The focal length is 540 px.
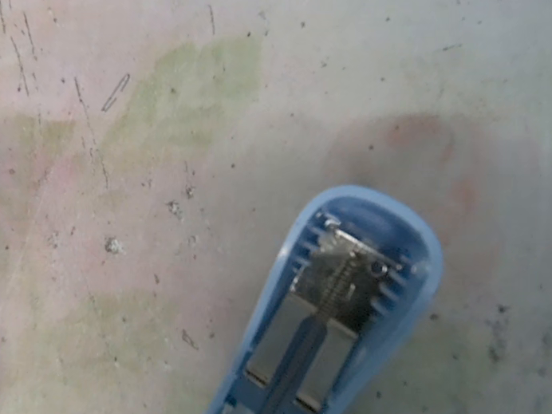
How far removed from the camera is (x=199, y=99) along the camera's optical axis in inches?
5.89

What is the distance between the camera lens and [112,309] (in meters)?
0.141

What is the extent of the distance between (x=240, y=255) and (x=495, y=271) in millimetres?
59

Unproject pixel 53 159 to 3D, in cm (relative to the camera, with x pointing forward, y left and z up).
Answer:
(14.7, 6.5, 1.3)

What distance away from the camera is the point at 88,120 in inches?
5.85

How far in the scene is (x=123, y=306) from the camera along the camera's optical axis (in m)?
0.141

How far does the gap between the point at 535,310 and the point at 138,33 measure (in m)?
0.119

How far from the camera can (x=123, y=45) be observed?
15.2 cm

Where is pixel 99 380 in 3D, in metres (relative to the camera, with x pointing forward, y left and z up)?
(0.138, 0.048, -0.044)

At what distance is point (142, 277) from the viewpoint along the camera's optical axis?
0.142 metres

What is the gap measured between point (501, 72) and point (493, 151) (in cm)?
1.9

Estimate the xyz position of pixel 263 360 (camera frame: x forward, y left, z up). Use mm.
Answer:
(123, 4, -32)

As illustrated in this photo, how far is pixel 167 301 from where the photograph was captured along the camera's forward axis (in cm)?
14.1

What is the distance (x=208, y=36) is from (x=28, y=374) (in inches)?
4.02

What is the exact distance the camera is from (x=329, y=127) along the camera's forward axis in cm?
14.8

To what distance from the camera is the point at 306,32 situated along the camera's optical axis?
0.152 metres
